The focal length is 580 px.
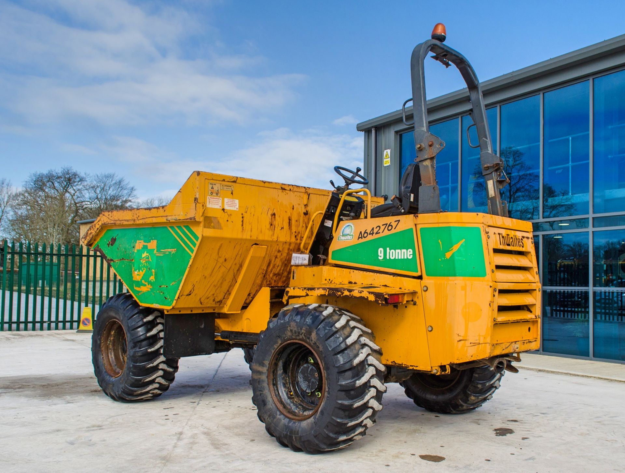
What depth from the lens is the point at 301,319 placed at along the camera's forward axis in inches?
190

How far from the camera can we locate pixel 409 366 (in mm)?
4770

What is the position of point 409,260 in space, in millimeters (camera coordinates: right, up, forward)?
(806, -201, 4785)

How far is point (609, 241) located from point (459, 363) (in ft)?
22.5

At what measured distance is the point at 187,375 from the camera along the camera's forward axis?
8.46 meters

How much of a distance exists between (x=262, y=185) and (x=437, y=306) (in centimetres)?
240

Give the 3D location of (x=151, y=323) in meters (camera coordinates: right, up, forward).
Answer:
(-1.83, -0.99, 6.60)

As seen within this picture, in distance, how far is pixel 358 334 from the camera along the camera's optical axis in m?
4.57

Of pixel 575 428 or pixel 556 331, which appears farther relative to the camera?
pixel 556 331

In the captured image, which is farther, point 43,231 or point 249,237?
point 43,231

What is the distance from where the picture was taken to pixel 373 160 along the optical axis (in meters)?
15.0

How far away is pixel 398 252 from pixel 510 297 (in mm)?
1027

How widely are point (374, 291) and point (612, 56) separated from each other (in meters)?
8.18

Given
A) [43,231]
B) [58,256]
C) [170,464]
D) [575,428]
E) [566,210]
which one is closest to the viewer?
[170,464]

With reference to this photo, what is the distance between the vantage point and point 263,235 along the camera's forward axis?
6039mm

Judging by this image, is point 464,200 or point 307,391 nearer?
point 307,391

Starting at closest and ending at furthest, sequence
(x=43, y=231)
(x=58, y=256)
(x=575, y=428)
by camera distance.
(x=575, y=428) < (x=58, y=256) < (x=43, y=231)

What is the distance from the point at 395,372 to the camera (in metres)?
5.08

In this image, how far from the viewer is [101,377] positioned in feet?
22.4

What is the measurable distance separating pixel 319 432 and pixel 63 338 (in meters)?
10.0

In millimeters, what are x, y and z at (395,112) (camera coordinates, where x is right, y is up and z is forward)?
(2004, 3016, 14055)

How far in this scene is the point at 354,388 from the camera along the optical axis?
443 centimetres

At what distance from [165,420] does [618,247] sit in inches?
326
